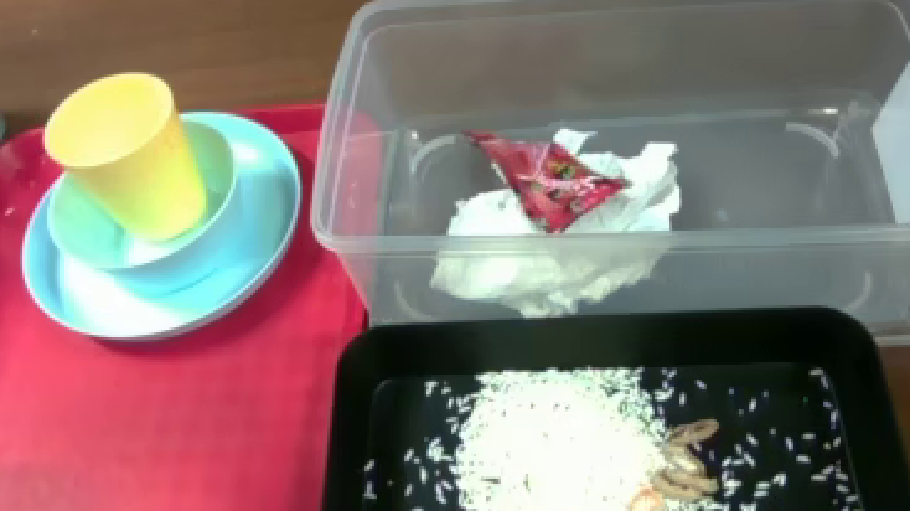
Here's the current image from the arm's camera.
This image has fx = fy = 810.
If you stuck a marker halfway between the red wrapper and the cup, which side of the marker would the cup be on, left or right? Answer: Left
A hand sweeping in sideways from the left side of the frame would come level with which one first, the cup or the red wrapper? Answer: The cup
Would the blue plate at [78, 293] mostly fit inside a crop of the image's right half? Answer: No
